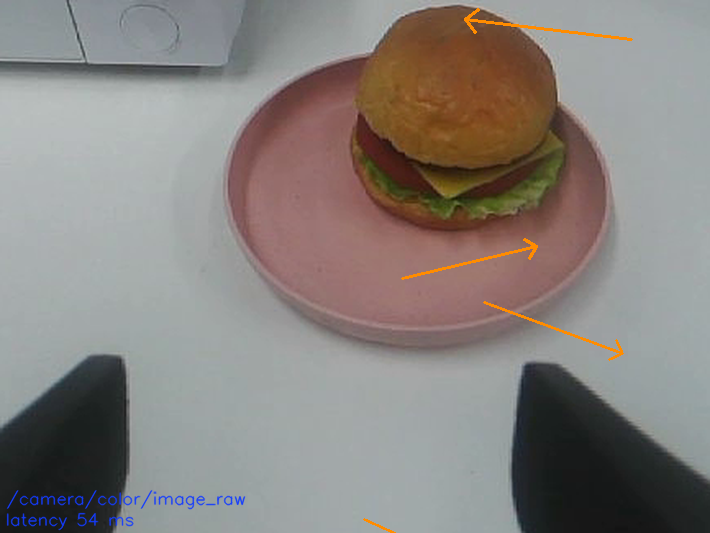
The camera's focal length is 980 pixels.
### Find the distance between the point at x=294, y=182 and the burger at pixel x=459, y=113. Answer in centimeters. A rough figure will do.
~10 cm

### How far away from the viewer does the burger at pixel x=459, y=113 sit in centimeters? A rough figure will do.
~41 cm

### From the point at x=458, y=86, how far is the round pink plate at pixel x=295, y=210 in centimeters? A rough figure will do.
~10 cm

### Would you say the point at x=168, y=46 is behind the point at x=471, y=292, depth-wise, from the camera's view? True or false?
true

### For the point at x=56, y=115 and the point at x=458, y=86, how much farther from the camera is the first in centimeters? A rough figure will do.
~10 cm

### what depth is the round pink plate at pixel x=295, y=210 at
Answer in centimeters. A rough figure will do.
~46 cm

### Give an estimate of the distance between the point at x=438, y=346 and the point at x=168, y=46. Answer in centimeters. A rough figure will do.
~22 cm

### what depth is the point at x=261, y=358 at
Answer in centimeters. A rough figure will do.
~41 cm

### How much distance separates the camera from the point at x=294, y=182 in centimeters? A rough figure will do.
~47 cm

